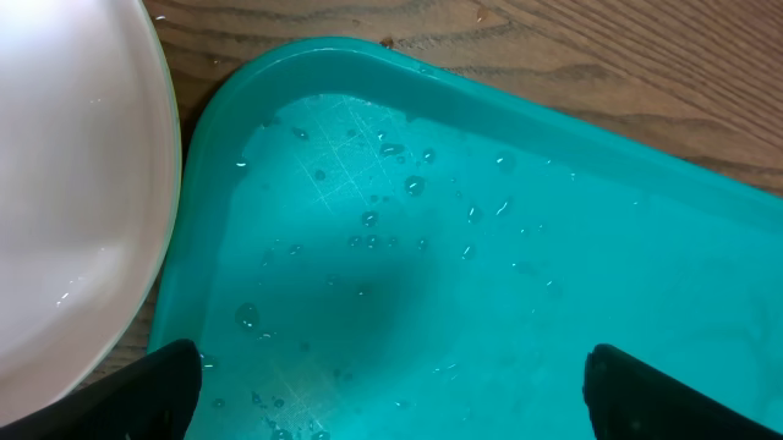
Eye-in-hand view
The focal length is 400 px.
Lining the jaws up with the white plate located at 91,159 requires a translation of 9.1 cm to the left and 3.7 cm up.
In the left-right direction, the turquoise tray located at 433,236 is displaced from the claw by 1.7 cm to the right.
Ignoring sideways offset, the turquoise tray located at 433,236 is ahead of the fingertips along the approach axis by 7.7 cm.
